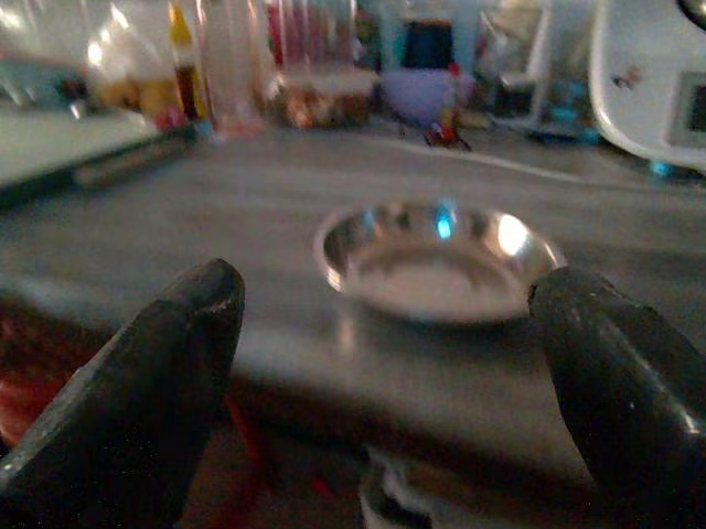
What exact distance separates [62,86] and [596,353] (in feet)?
2.508

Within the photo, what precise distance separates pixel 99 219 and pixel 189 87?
32.7cm

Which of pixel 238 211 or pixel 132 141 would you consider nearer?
pixel 238 211

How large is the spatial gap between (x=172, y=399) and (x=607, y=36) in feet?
1.906

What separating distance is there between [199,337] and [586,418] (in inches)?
2.67

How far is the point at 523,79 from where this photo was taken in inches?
22.51

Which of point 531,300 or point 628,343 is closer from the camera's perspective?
point 628,343

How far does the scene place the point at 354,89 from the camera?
647 mm

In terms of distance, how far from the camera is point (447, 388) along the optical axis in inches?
7.68

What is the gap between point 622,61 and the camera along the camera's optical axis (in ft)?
1.566

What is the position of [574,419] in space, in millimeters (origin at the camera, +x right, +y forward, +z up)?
(40, 81, -29)

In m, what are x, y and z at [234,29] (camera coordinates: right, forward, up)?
(-0.161, 0.612, 0.315)

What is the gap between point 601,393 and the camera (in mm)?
72

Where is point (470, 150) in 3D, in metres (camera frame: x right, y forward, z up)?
(0.137, 0.518, 0.125)

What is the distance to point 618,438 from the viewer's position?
0.068m

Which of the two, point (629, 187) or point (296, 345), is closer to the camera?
point (296, 345)

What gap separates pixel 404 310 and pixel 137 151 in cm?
43.0

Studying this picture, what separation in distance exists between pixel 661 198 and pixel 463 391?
0.319 metres

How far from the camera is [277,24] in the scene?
66.5cm

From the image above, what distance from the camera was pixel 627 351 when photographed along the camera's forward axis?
0.216ft

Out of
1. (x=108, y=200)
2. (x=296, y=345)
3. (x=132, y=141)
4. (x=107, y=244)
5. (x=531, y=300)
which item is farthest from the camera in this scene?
(x=132, y=141)

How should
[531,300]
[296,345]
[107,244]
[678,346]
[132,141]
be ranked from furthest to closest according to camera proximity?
1. [132,141]
2. [107,244]
3. [296,345]
4. [531,300]
5. [678,346]

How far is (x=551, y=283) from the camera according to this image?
90mm
